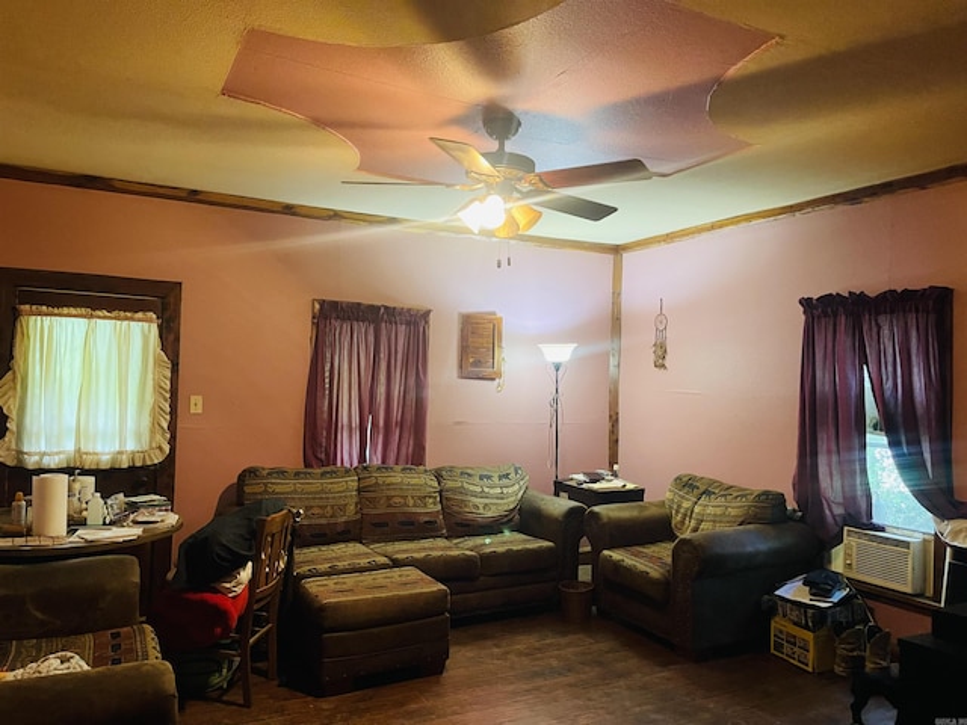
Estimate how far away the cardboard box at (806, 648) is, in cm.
376.0
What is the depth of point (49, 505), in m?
3.177
